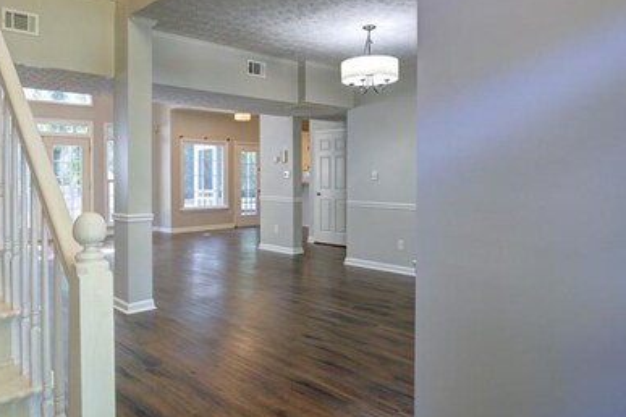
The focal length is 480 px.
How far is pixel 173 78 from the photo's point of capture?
474 centimetres

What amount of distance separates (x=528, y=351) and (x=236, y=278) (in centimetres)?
423

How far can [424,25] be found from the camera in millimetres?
2123

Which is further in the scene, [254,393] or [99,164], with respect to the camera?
[99,164]

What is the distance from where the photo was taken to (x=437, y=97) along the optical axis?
2088mm

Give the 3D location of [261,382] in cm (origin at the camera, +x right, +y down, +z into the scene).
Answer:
(-32, 104, 293)

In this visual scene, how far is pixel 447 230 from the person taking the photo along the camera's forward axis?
83.3 inches

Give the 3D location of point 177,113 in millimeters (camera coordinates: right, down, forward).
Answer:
(-3011, -2092, 10171)

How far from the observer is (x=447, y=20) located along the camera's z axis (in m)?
2.05

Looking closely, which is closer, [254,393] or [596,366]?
[596,366]

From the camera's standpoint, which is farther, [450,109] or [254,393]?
[254,393]

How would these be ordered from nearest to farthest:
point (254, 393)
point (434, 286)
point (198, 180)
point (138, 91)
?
point (434, 286) < point (254, 393) < point (138, 91) < point (198, 180)

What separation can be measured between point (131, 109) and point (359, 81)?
2.04 m

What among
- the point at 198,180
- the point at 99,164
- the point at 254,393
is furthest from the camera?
the point at 198,180

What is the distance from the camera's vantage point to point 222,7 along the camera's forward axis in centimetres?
378

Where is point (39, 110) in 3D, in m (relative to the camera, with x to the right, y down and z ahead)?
(-4.95, -1.77, 8.10)

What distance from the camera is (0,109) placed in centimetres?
158

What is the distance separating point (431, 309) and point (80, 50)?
355 centimetres

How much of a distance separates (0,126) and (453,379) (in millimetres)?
2046

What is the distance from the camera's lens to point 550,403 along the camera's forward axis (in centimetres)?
187

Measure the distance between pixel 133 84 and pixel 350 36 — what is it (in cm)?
218

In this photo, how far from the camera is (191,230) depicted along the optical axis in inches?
411

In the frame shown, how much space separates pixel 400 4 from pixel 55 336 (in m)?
3.57
